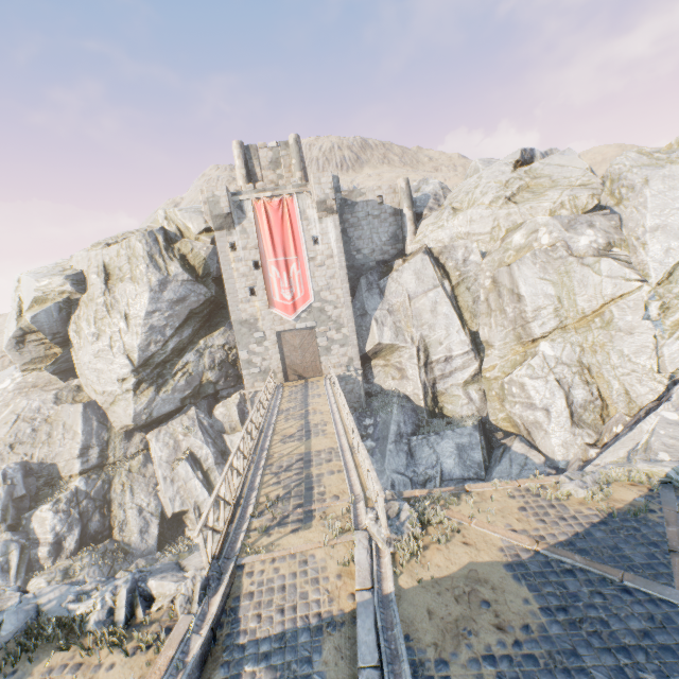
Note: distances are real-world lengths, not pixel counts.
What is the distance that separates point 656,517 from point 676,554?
1182 millimetres

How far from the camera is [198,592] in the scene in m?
7.28

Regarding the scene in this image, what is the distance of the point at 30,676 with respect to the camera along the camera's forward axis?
6.30 m

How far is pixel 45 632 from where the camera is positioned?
7016 millimetres

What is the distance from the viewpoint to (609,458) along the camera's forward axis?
14.5m

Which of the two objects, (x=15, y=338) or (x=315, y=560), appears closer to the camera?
(x=315, y=560)

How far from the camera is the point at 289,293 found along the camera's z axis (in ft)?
82.4

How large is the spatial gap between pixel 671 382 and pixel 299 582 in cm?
1779

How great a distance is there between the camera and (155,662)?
19.8 ft

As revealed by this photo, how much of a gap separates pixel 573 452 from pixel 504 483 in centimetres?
1078

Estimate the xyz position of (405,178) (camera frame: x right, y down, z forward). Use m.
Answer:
(5.44, -13.20, 27.88)

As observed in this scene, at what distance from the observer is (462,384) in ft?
77.5

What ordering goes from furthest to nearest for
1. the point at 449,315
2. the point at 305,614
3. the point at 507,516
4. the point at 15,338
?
the point at 15,338 → the point at 449,315 → the point at 507,516 → the point at 305,614

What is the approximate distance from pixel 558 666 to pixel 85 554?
81.4 ft

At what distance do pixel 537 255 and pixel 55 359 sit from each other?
3613 centimetres

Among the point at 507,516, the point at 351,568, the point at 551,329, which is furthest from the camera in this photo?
the point at 551,329

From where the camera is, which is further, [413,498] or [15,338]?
[15,338]

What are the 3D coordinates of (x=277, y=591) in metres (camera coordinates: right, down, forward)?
(-1.36, 5.54, 7.46)

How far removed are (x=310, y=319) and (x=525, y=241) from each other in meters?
15.7

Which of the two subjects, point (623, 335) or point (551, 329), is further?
point (551, 329)

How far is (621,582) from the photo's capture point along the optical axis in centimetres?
632

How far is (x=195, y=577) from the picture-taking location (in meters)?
7.61

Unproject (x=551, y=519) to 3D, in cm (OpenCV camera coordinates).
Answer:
(508, 432, 815)
